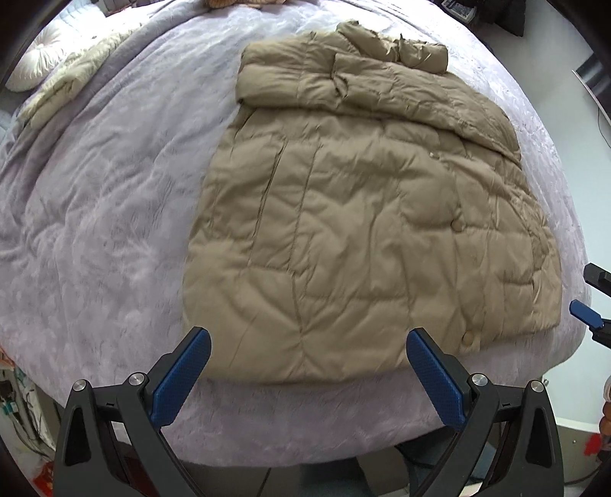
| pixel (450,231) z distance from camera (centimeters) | 22 |
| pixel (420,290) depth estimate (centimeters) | 20 |
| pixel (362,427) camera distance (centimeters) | 20 |
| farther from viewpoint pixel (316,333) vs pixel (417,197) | pixel (417,197) |
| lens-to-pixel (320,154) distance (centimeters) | 24 |
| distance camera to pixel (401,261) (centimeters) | 21 |
